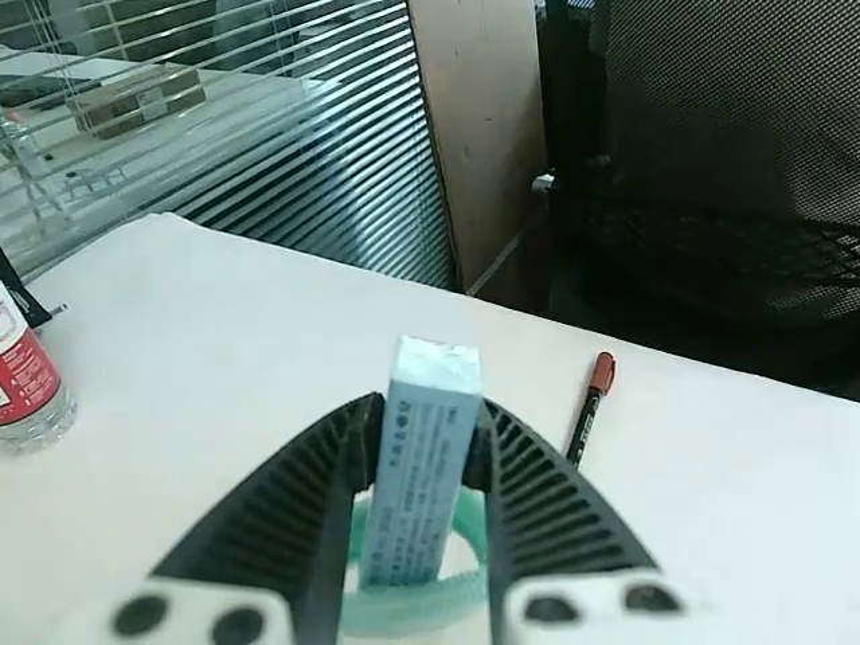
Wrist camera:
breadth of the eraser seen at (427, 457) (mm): 17
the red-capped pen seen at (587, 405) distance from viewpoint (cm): 42.1
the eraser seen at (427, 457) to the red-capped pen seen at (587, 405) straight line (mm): 315
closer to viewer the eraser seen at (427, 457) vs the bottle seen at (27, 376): eraser
